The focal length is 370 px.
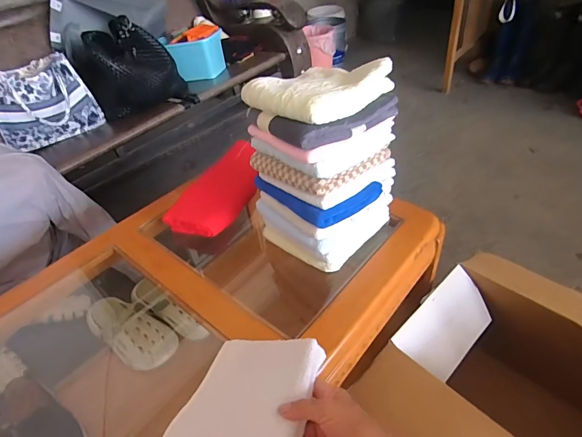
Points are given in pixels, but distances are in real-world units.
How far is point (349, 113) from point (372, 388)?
46.6cm

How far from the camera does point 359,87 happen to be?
54.5cm

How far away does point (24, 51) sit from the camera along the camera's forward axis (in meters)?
1.34

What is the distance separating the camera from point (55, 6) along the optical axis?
1.40 meters

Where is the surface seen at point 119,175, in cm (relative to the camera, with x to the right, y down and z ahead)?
(-62.8, -15.7, 137.1)

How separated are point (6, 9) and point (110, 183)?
75.4 centimetres

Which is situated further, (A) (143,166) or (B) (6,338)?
(A) (143,166)

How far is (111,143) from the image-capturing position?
1189mm

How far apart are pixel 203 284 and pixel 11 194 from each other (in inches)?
24.95

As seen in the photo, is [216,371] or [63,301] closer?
[216,371]

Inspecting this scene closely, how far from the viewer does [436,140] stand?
171.5 centimetres

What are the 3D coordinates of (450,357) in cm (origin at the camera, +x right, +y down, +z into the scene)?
(31.1, 27.2, 72.8)

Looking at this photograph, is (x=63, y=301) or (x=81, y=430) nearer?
(x=81, y=430)

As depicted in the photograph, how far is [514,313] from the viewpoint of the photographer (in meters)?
0.79

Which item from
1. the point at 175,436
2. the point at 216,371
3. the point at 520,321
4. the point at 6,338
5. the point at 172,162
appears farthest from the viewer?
the point at 172,162

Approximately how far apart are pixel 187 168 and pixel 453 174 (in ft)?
3.62

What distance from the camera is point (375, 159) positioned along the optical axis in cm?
63.2

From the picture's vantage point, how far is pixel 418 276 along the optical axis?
0.71 m

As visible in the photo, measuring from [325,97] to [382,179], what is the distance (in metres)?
0.19

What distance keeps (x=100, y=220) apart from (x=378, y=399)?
37.11 inches

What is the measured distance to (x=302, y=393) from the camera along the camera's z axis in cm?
42.0

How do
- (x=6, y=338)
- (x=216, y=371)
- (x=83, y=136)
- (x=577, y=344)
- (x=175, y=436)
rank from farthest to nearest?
1. (x=83, y=136)
2. (x=6, y=338)
3. (x=577, y=344)
4. (x=216, y=371)
5. (x=175, y=436)

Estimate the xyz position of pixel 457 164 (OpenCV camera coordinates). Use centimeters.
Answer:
(69.3, -22.6, 155.2)
